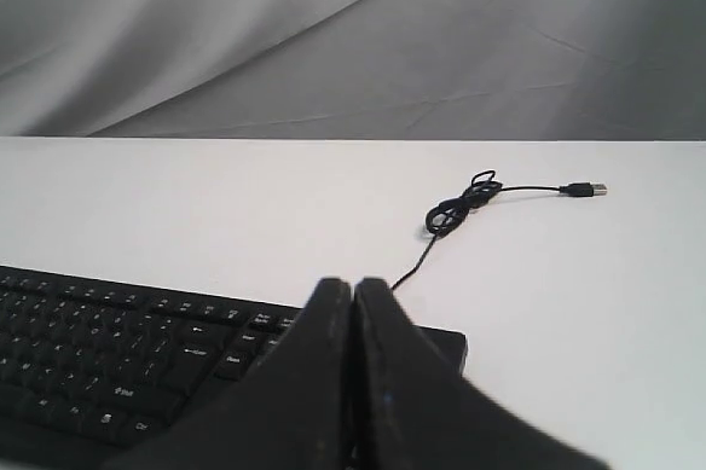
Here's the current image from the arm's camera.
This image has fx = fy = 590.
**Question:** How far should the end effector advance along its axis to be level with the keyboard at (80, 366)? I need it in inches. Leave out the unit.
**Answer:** 8.4

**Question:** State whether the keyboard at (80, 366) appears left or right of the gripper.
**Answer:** left

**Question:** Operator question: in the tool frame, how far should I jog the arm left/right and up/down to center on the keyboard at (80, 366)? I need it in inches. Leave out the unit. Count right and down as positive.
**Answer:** (-6.5, 6.5)

